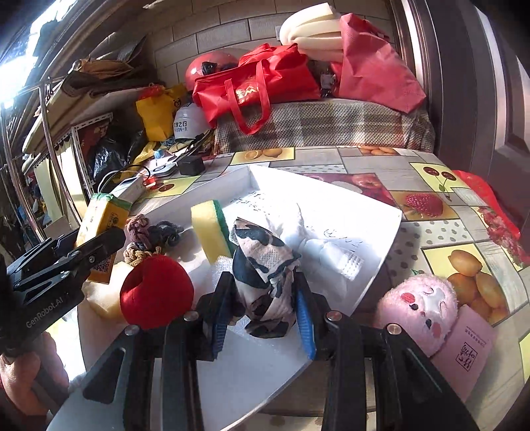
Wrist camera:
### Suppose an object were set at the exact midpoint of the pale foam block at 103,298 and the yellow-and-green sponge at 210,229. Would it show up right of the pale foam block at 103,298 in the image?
Yes

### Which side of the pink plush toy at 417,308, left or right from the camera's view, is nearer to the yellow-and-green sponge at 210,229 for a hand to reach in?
Left

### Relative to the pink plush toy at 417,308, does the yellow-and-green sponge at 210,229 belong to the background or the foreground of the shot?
The background

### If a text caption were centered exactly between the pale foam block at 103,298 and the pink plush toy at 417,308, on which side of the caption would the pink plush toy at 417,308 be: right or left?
Right

